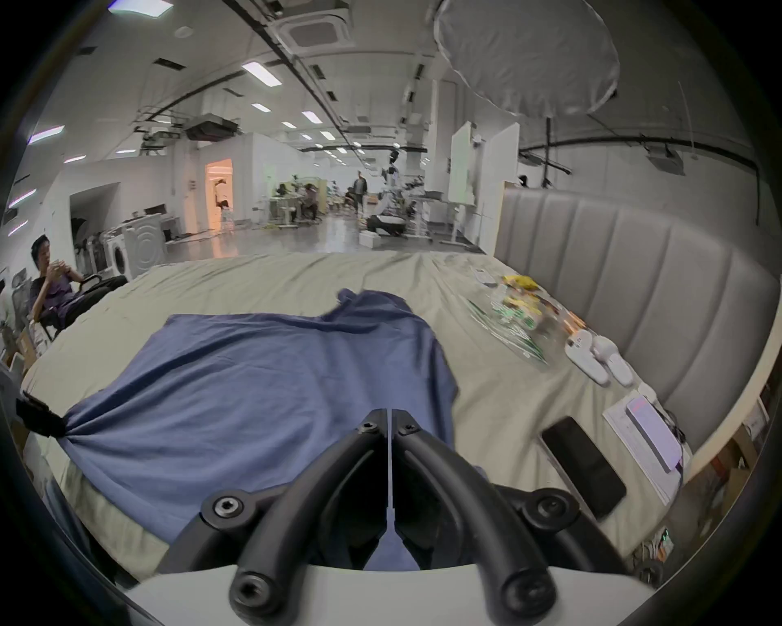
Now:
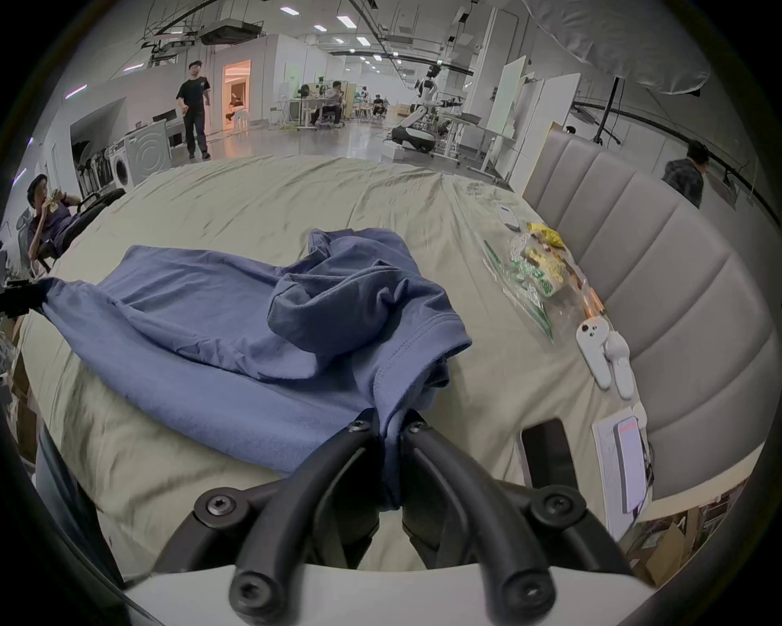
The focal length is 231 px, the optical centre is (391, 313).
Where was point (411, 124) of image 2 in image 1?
[383, 211]
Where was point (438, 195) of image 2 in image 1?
[422, 272]
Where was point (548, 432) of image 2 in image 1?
[564, 429]
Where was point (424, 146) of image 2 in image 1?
[397, 230]
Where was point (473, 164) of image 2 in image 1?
[444, 237]
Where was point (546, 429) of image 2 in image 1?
[561, 428]
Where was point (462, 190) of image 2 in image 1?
[441, 263]
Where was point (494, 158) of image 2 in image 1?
[461, 227]
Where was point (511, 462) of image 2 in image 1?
[540, 460]
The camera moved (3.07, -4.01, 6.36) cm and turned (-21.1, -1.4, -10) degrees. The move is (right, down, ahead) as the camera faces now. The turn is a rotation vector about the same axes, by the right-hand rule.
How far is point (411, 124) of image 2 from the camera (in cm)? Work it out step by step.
In image 1: (383, 211)
Lens distortion: too large to triangulate
Estimated depth ≈ 287.2 cm
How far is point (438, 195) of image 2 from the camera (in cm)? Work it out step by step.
In image 1: (422, 272)
Lens distortion: too large to triangulate
Estimated depth ≈ 60.4 cm
